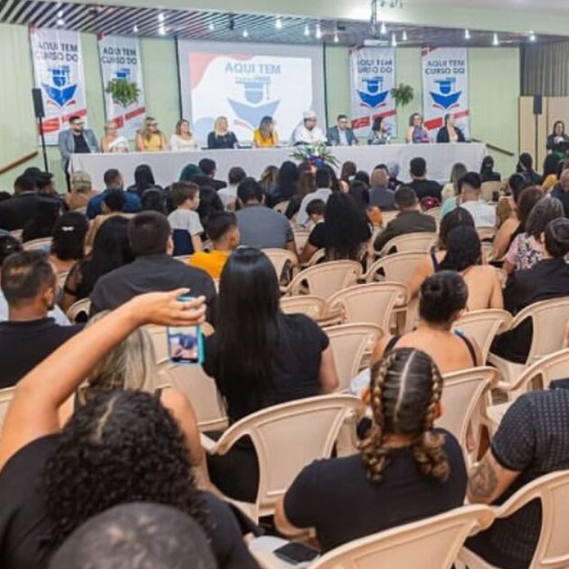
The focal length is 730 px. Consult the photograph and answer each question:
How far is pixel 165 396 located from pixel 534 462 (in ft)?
3.41

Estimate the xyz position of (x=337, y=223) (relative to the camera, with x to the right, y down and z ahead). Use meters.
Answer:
(0.38, -0.44, 5.26)

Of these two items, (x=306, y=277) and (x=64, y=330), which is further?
(x=306, y=277)

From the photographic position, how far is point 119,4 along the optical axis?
353 inches

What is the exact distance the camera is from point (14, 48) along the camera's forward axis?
34.7 feet

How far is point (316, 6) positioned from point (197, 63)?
3366 mm

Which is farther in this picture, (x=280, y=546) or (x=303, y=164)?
(x=303, y=164)

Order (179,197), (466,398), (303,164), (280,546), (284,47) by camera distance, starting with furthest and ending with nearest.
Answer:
(284,47) → (303,164) → (179,197) → (466,398) → (280,546)

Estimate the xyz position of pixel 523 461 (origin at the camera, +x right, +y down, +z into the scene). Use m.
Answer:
(0.66, 0.49, 2.04)

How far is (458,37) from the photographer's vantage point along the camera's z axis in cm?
1402

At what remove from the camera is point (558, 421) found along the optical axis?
6.56ft

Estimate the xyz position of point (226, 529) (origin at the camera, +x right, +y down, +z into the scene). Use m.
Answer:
(-0.11, 0.47, 1.40)

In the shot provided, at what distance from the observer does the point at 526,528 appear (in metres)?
2.04

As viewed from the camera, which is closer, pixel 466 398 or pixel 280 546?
pixel 280 546

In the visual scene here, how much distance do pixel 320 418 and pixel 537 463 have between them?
28.0 inches

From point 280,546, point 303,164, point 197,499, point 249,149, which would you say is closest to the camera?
point 197,499

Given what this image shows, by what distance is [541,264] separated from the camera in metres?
4.01

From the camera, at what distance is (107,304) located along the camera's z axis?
340 centimetres

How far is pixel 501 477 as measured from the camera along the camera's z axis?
6.79 feet

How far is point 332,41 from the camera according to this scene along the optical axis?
46.3 feet

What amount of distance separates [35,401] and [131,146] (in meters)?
10.9

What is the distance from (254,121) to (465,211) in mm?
9856

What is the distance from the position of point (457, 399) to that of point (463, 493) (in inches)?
32.2
